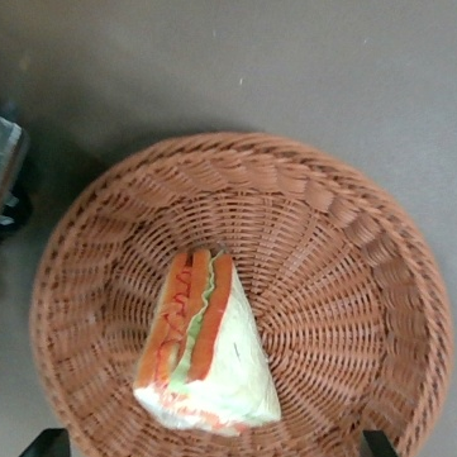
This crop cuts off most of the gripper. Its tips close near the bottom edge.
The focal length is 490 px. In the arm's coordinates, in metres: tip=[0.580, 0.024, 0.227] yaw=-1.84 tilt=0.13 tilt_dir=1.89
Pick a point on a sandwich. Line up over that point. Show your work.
Sandwich: pixel (208, 351)
Spot straight below the gripper: (267, 285)
Error right in the image ≈ -0.025 m
Error up in the image ≈ -0.013 m
Image right, in the arm's axes = (cos(yaw), sin(yaw)) = (cos(-1.84), sin(-1.84)) = (-0.266, -0.964)
Image up, in the arm's axes = (-sin(yaw), cos(yaw)) = (0.964, -0.266)
Move = error right × image right + error up × image up = -0.025 × (-0.266, -0.964) + (-0.013) × (0.964, -0.266) = (-0.006, 0.028) m
New position = tip + move = (0.580, 0.024) + (-0.006, 0.028) = (0.574, 0.052) m
Distance to move = √((-0.006)² + 0.028²) = 0.029 m
Already lined up (within 0.02 m)? 0.029 ≥ 0.02, so no
